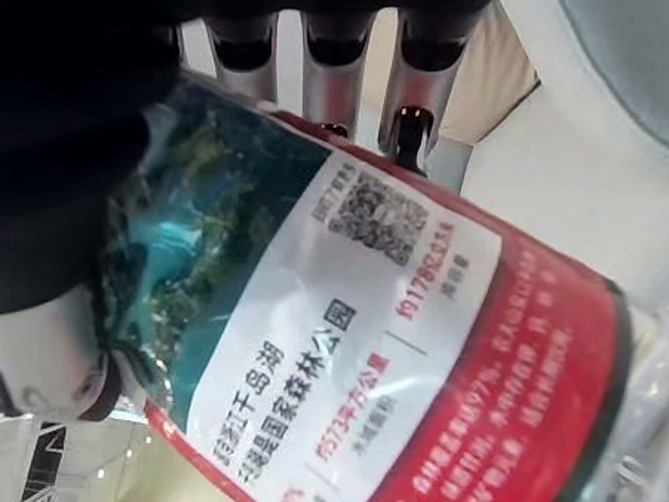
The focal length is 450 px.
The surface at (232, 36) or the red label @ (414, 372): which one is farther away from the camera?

The surface at (232, 36)

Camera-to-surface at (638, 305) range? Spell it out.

Eight centimetres

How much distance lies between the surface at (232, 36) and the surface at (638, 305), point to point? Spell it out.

Eleven centimetres

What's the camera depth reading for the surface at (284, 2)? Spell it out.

Seven centimetres

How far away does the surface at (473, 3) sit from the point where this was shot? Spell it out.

Eight centimetres

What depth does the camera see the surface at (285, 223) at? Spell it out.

Seven centimetres

